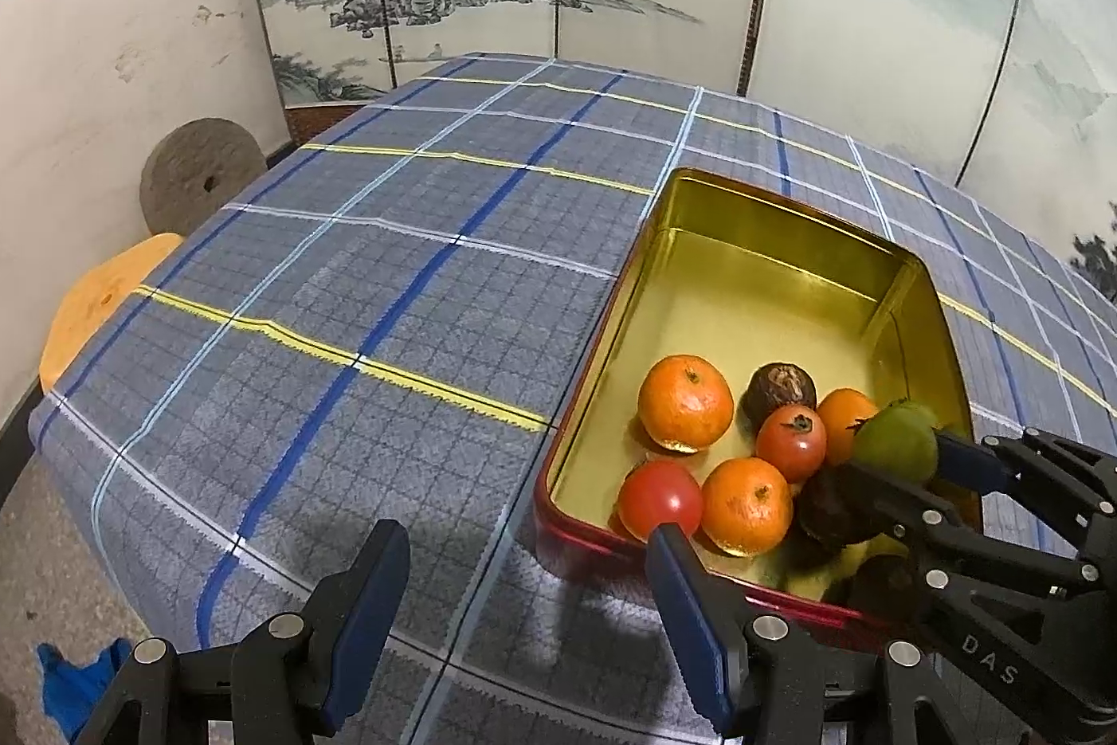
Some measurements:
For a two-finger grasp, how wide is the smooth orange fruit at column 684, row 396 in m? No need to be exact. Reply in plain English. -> 0.04 metres wide.
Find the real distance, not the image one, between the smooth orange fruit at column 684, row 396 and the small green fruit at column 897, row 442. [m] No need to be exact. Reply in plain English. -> It's about 0.09 metres.
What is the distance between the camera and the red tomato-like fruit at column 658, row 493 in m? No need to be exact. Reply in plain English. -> Close to 0.16 metres.
